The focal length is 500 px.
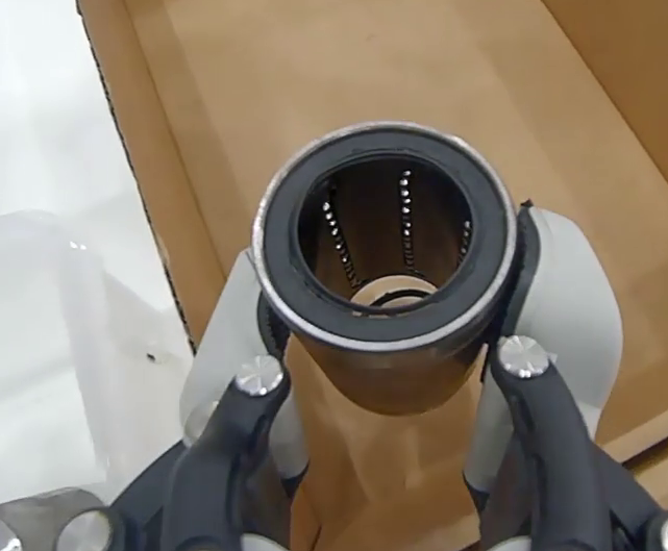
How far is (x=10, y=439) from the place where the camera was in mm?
222

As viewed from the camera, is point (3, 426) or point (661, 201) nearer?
point (661, 201)

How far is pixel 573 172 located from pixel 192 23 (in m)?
0.204

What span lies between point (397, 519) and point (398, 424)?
0.041m

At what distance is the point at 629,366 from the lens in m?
0.189

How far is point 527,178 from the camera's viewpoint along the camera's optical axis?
0.703 ft

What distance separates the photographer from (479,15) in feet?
0.784

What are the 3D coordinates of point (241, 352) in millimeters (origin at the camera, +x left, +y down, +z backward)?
(18, 15, -102)

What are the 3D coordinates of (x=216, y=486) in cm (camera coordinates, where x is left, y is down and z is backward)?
(1.6, 2.9, -7.4)

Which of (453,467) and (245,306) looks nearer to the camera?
(245,306)

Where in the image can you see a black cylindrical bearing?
[384, 260]

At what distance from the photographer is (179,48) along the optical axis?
25.5cm

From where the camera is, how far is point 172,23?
0.260 m

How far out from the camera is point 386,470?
191mm

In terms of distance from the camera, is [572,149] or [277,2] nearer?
[572,149]

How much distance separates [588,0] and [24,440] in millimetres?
308

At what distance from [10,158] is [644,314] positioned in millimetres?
300

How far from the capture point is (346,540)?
0.167m
